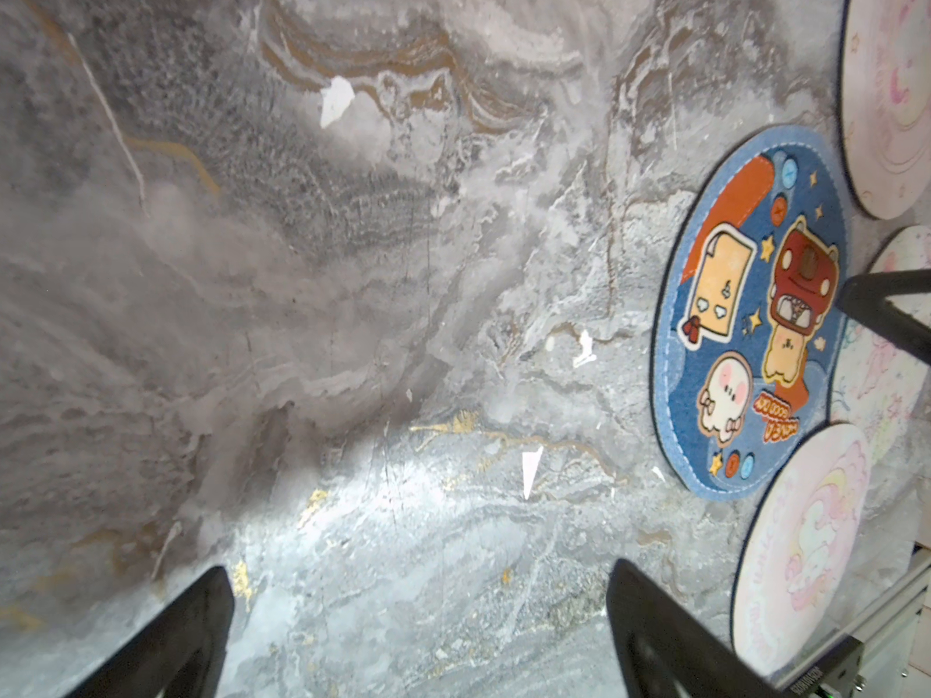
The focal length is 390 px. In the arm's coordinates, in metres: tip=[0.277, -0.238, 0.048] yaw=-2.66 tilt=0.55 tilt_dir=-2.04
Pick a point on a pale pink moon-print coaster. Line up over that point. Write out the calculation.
Pale pink moon-print coaster: pixel (807, 519)
Going straight down, the gripper lands at: (375, 507)
Error right in the picture ≈ 0.310 m
Error up in the picture ≈ -0.085 m
Picture right, in the arm's axes = (cos(yaw), sin(yaw)) = (cos(-2.66), sin(-2.66)) = (-0.886, -0.463)
Picture up, in the arm's axes = (-sin(yaw), cos(yaw)) = (0.463, -0.886)
Move = error right * picture right + error up * picture up = 0.310 * (-0.886, -0.463) + (-0.085) * (0.463, -0.886) = (-0.314, -0.068) m
New position = tip + move = (0.277, -0.238) + (-0.314, -0.068) = (-0.037, -0.306) m
Length of the move = sqrt((-0.314)^2 + (-0.068)^2) = 0.321 m
Lined up before moving (within 0.02 m)? 0.321 >= 0.02, so no
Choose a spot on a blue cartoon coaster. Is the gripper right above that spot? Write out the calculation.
Blue cartoon coaster: pixel (749, 326)
Going straight down, the gripper lands at: (375, 507)
Error right in the picture ≈ 0.199 m
Error up in the picture ≈ 0.045 m
Picture right, in the arm's axes = (cos(yaw), sin(yaw)) = (cos(-2.66), sin(-2.66)) = (-0.886, -0.463)
Picture up, in the arm's axes = (-sin(yaw), cos(yaw)) = (0.463, -0.886)
Move = error right * picture right + error up * picture up = 0.199 * (-0.886, -0.463) + 0.045 * (0.463, -0.886) = (-0.155, -0.132) m
New position = tip + move = (0.277, -0.238) + (-0.155, -0.132) = (0.122, -0.370) m
Length of the move = sqrt((-0.155)^2 + (-0.132)^2) = 0.204 m
Lined up (within 0.02 m)? 0.204 >= 0.02, so no
